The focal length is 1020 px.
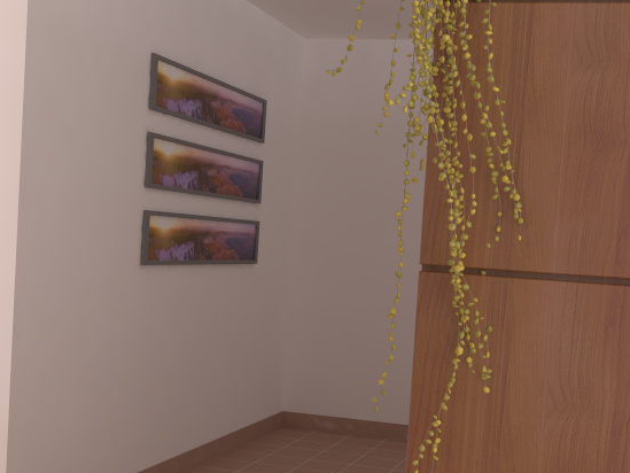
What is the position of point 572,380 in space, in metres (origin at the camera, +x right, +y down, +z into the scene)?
(0.37, 0.21, 1.45)

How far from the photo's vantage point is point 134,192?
14.9 ft

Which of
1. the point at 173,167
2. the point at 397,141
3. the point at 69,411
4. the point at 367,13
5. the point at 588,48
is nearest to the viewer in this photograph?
the point at 588,48

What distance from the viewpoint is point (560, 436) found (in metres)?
1.45

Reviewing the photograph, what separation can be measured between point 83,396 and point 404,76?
123 inches

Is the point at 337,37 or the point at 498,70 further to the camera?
the point at 337,37

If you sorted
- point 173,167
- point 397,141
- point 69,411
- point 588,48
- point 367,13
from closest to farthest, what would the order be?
point 588,48 < point 69,411 < point 173,167 < point 367,13 < point 397,141

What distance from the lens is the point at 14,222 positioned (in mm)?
3741

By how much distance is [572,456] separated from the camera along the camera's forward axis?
145 cm

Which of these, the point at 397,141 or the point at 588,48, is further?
the point at 397,141

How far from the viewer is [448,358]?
1509 mm

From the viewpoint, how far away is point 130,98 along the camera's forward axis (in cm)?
447

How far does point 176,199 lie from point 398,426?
2.29 metres

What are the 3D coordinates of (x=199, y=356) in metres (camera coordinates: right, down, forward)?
(-0.60, 0.62, 5.30)

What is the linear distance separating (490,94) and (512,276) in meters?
0.27

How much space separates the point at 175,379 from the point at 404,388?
5.98ft

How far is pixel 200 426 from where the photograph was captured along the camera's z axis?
17.6 feet

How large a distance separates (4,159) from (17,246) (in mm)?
318

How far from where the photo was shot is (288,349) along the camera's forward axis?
6582 mm

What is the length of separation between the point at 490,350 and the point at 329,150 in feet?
16.7

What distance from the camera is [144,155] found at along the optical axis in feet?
15.2

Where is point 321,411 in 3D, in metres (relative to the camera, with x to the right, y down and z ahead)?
(0.04, 1.13, 6.51)

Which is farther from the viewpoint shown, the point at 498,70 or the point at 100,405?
the point at 100,405
